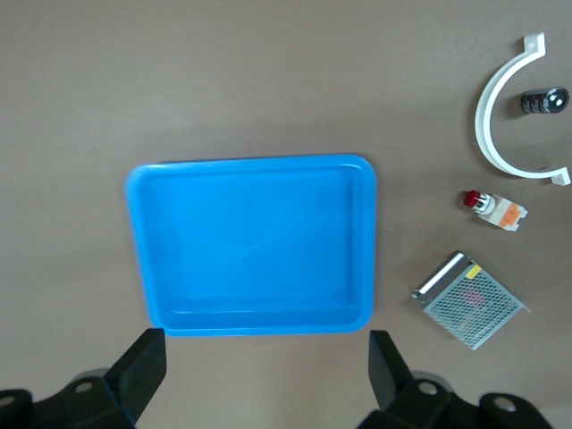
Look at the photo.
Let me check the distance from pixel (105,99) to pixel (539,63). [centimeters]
Roughly 56.7 cm in a straight line.
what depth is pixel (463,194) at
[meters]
The camera is 0.490 m from pixel (463,194).
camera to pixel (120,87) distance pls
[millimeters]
Somewhere near 455 mm.
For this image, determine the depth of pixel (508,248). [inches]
It's about 20.1 in away.
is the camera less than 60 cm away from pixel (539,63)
yes
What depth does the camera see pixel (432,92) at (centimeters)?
It's about 45.2 cm away.
